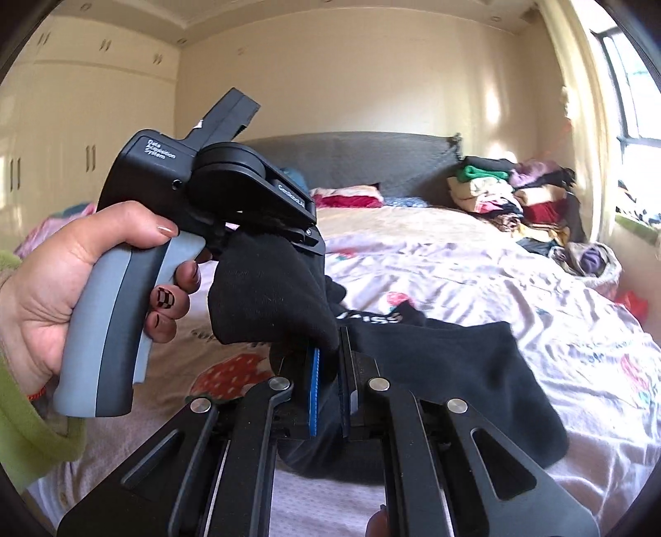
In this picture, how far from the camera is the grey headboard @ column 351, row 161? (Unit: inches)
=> 75.4 inches
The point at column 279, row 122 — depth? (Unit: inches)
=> 81.2 inches
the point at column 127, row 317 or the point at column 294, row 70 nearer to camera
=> The point at column 127, row 317
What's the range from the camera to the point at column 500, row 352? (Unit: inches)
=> 9.0 inches
